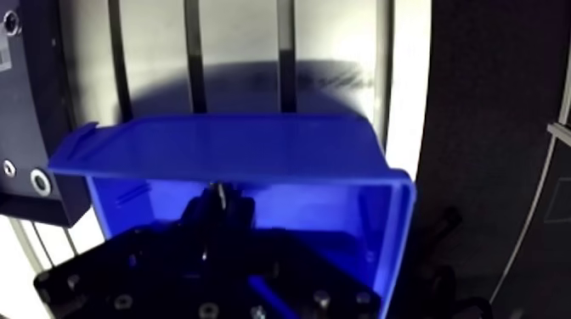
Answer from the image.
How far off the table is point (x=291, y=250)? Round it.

7 cm

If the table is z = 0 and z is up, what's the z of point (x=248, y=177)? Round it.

8 cm

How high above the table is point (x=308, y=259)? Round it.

8 cm

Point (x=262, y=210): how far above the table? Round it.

0 cm

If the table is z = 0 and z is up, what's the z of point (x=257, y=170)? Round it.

7 cm

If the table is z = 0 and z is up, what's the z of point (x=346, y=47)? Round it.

0 cm

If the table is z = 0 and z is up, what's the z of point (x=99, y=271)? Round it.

10 cm

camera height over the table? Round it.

17 cm

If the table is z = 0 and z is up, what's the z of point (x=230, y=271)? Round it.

9 cm

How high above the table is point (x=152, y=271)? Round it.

10 cm

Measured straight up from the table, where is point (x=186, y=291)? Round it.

10 cm

